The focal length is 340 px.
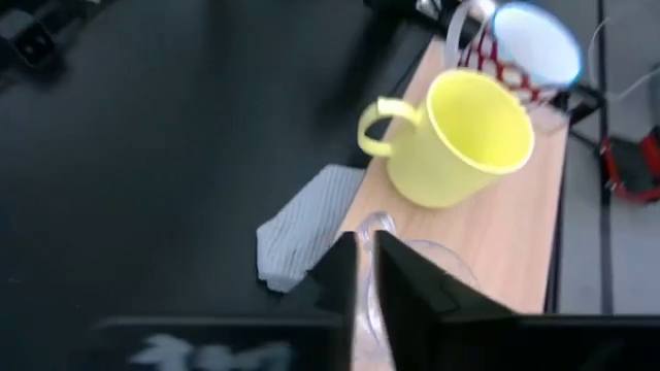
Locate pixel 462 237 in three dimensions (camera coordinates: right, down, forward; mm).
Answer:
(117, 47, 298)

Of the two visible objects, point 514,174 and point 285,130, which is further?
point 285,130

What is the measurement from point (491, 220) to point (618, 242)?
77.36 inches

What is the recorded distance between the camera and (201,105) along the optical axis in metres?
0.437

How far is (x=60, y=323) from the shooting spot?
304 millimetres

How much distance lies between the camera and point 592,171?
6.216 feet

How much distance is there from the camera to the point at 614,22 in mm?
2529

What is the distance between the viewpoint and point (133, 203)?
36.6 centimetres

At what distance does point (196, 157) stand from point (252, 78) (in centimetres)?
14.4

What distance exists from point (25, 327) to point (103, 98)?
0.849 feet

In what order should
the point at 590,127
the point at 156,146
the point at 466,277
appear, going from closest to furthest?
the point at 466,277, the point at 156,146, the point at 590,127

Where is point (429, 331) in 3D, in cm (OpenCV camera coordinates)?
(1.8, 2.7, 6.1)

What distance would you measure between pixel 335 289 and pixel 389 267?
0.024 metres

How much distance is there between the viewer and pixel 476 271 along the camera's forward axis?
0.946ft

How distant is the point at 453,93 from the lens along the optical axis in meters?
0.257

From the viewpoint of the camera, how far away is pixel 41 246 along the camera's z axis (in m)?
0.325

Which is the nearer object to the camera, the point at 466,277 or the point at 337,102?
the point at 466,277
